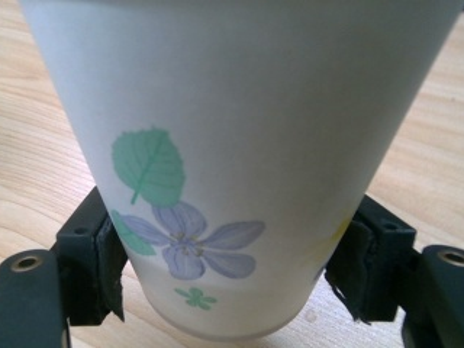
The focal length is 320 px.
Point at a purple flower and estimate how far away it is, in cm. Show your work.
Location: (190, 251)
Edge pixels: (128, 227), (252, 258)
Span in pixels = √((252 − 128)² + (258 − 227)²) = 128 px
Physical span ≈ 2.4 cm
Depth = focal length × physical span / span in pixels = 320 × 2.4 / 128 = 6.0 cm
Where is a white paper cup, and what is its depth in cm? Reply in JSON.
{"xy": [238, 99], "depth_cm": 3.6}
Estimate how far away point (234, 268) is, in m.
0.06
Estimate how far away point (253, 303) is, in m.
0.07
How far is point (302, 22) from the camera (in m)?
0.03
